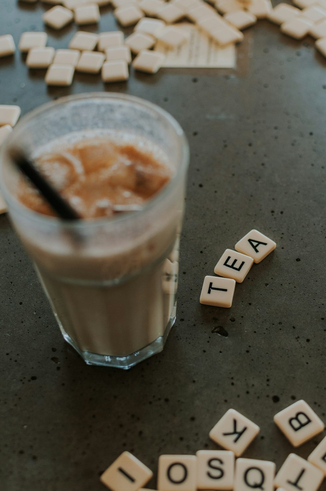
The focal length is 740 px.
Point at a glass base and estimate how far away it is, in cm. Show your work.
Location: (123, 359)
Edges: (81, 356), (164, 343)
Size in the image = sqrt((164 - 81)^2 + (356 - 343)^2) = 84 px
True size ≈ 4.7 cm
Distance from the camera = focal length * true size / size in the image = 740 * 4.7 / 84 = 41.4 cm
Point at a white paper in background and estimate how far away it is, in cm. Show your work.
Location: (198, 51)
Edges: (155, 47), (235, 56)
Size in the image = sqrt((235 - 155)^2 + (56 - 47)^2) = 81 px
True size ≈ 6.3 cm
Distance from the camera = focal length * true size / size in the image = 740 * 6.3 / 81 = 57.6 cm
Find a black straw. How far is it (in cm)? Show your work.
Location: (44, 187)
Edges: (11, 151), (73, 219)
Size in the image = sqrt((73 - 11)^2 + (219 - 151)^2) = 92 px
True size ≈ 4.0 cm
Distance from the camera = focal length * true size / size in the image = 740 * 4.0 / 92 = 32.2 cm
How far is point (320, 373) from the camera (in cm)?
41.2
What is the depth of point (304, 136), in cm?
52.3
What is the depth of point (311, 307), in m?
0.437
